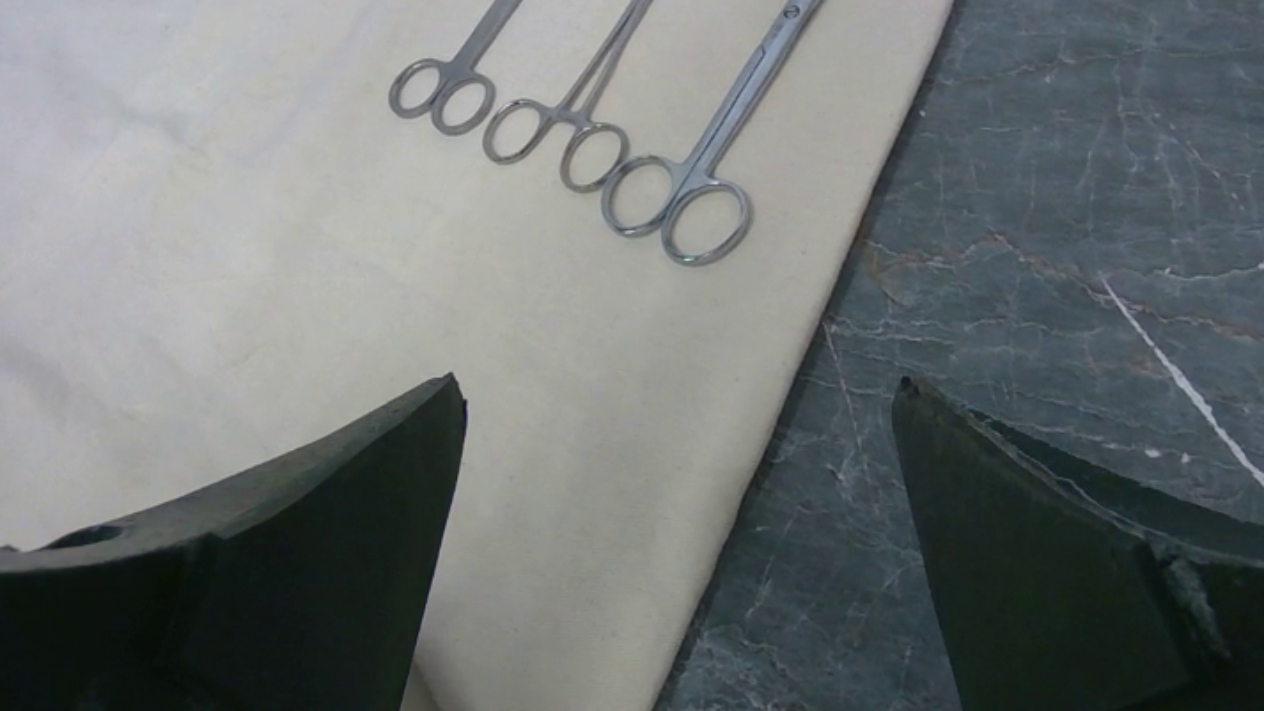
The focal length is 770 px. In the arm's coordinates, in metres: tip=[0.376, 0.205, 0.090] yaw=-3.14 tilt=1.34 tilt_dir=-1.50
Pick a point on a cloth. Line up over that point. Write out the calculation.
Cloth: at (236, 254)
Spot straight below the gripper: (751, 478)
Offset right in the image ≈ -0.209 m
Offset up in the image ≈ 0.103 m
Image right, in the arm's axes = (cos(yaw), sin(yaw)) = (cos(-3.14), sin(-3.14)) = (-1.000, -0.002)
Image up, in the arm's axes = (-sin(yaw), cos(yaw)) = (0.002, -1.000)
Move = offset right * image right + offset up * image up = -0.209 * (-1.000, -0.002) + 0.103 * (0.002, -1.000) = (0.209, -0.103) m
Goal = tip + move = (0.376, 0.205) + (0.209, -0.103) = (0.585, 0.102) m
Distance to move = sqrt(0.209^2 + (-0.103)^2) = 0.233 m
Already lined up (within 0.02 m)? 0.233 >= 0.02, so no
